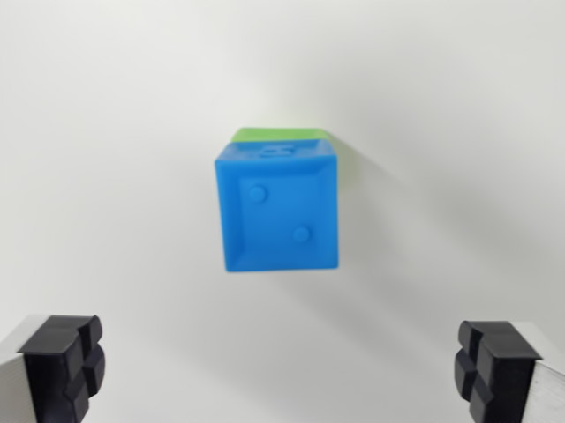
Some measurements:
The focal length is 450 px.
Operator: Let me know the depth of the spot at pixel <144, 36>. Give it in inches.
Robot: 10.8
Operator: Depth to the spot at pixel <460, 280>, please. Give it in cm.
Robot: 32.2
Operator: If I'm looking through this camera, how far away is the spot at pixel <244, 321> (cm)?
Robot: 33.1
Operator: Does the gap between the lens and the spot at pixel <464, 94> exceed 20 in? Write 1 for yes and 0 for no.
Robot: 0
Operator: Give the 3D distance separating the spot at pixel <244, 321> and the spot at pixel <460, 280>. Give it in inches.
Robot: 6.2
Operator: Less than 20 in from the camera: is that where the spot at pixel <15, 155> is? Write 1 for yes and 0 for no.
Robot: 1
